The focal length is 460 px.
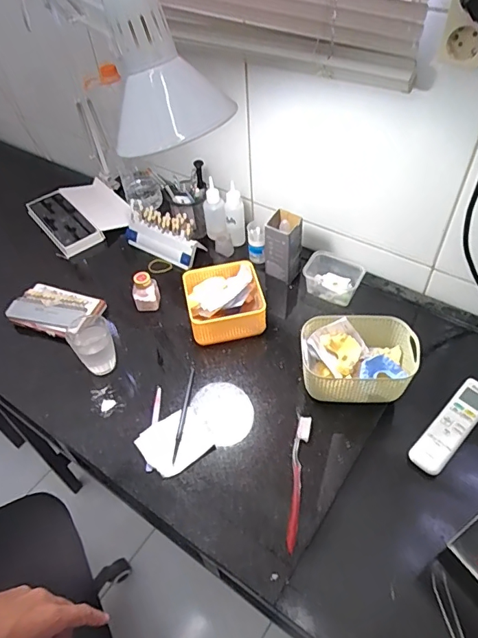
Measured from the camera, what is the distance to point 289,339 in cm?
82.1

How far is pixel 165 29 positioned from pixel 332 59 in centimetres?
28.1

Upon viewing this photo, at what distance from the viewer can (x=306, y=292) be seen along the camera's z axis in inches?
35.87

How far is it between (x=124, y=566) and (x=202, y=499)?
2.642 ft

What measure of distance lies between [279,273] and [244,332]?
0.168 m

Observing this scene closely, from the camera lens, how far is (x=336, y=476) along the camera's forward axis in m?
0.674

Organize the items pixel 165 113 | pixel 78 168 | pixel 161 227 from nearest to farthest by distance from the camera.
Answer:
pixel 165 113
pixel 161 227
pixel 78 168

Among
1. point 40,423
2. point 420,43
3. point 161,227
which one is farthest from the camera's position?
point 161,227

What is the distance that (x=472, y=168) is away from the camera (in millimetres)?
679

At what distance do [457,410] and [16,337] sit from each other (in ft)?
2.587

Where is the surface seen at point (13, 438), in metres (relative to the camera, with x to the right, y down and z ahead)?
(-0.725, 0.383, 1.488)

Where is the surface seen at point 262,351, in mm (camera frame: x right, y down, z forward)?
(42, 57, 816)

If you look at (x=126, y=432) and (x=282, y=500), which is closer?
(x=282, y=500)

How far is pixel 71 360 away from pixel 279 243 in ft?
1.418

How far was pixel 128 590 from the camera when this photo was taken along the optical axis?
4.205 ft

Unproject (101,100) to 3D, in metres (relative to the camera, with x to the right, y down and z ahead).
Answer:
(-0.304, -0.482, 1.021)

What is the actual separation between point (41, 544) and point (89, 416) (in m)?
0.498

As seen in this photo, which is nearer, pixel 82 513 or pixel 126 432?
pixel 126 432

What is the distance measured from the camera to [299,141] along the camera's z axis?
0.945m

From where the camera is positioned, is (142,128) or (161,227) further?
(161,227)

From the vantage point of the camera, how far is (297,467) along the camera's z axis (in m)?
0.671

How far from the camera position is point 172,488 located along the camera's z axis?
659 mm

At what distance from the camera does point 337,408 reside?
732 mm
